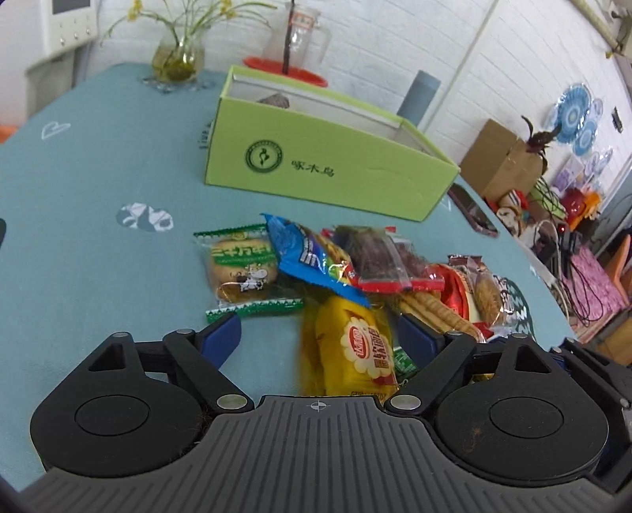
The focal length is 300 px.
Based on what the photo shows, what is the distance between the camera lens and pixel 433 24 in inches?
22.77

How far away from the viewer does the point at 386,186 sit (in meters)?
0.323

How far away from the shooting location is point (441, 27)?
23.01 inches

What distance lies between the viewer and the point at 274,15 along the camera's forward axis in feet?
1.692

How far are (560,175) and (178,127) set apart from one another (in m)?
1.601

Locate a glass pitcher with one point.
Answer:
(300, 36)

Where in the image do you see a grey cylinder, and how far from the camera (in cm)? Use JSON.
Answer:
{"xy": [418, 96], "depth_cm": 58.3}

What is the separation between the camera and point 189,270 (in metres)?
0.196

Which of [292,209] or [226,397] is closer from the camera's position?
[226,397]

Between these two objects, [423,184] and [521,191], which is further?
[521,191]

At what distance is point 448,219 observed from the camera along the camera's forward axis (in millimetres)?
437

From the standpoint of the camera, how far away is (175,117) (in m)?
0.351

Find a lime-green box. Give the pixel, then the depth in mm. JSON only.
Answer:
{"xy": [316, 165], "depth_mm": 285}

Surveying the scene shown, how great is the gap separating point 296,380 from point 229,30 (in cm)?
70.6

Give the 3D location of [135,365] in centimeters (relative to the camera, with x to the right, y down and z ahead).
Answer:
(-5.4, 3.4, 6.8)

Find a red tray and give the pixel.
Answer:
(288, 73)

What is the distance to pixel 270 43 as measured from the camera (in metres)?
0.509

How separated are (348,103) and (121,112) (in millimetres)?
333

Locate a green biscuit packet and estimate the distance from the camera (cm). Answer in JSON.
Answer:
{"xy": [241, 268], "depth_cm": 19.0}

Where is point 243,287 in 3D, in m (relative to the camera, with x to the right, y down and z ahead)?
(-0.051, 0.026, 0.186)

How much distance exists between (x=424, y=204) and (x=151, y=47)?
68.3 centimetres

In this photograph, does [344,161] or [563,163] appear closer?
[344,161]
